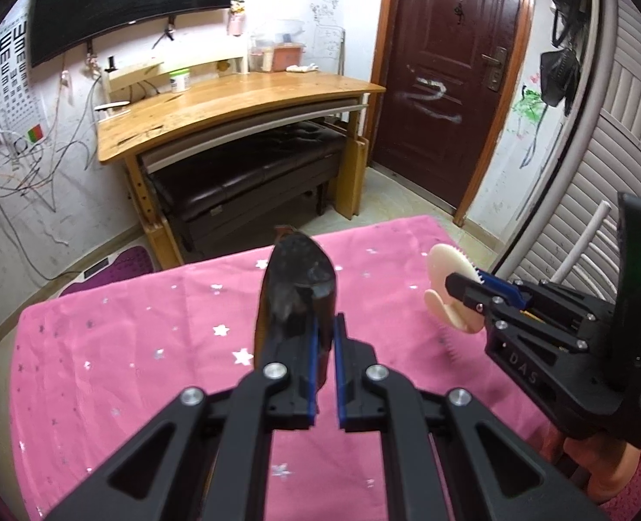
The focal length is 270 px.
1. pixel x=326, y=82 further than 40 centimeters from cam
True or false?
True.
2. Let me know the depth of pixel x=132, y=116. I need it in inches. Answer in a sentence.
The distance between the lens and pixel x=132, y=116 is 26.5 inches.
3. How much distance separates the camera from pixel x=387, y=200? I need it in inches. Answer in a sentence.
The distance between the lens and pixel x=387, y=200 is 65.6 inches.
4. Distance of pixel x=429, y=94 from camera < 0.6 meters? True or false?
False.
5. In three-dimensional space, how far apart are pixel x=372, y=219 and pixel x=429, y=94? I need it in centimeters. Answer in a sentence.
The direct distance between pixel x=372, y=219 and pixel x=429, y=94 works out to 87.9 centimeters.
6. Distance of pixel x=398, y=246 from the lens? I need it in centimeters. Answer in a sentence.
From the lens, pixel x=398, y=246 is about 28.9 centimeters away.
